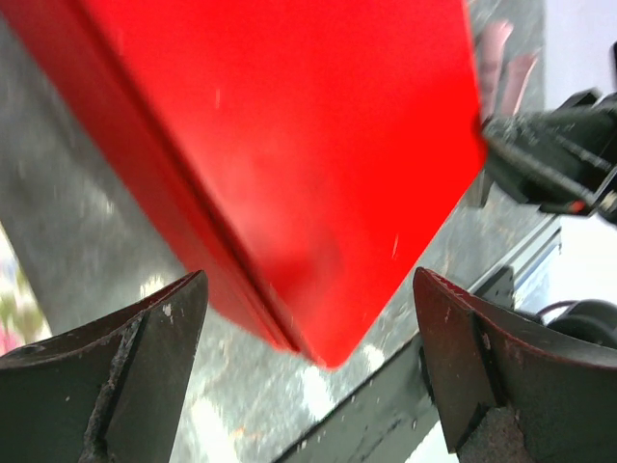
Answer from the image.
Can you measure point column 201, row 164 to point column 9, row 235?
1: 16 centimetres 2: 27 centimetres 3: 5 centimetres 4: 9 centimetres
=> 4
Checking: how far is point column 9, row 235 from my camera right now?
1: 2 centimetres 2: 15 centimetres 3: 4 centimetres 4: 8 centimetres
=> 2
Can you tell how far point column 4, row 237 is from the camera?
1: 27 centimetres 2: 13 centimetres 3: 7 centimetres
=> 2
Let me know the depth of point column 441, row 289.
1: 6 centimetres 2: 3 centimetres 3: 1 centimetre 4: 12 centimetres
=> 4
Camera distance of point column 266, row 209?
1: 14 centimetres 2: 22 centimetres
=> 1
How much is the distance from point column 312, row 132 to point column 266, row 209?
1: 4 centimetres 2: 8 centimetres 3: 2 centimetres
=> 1
Point column 257, row 285 or point column 201, row 164: which one is farther away from the camera?
1: point column 257, row 285 2: point column 201, row 164
=> 1
Judge whether point column 312, row 132 lies more than 10 centimetres away from the camera.
1: Yes 2: No
=> 1
